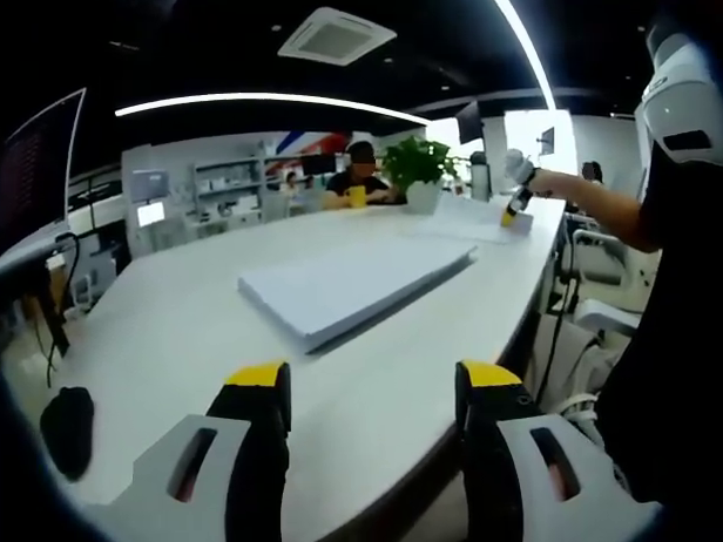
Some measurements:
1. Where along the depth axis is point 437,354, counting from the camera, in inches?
6.9 in
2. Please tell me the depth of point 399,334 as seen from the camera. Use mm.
206 mm
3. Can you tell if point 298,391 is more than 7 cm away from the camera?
yes
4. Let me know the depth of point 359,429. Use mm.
119 mm
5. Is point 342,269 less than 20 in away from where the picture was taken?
yes
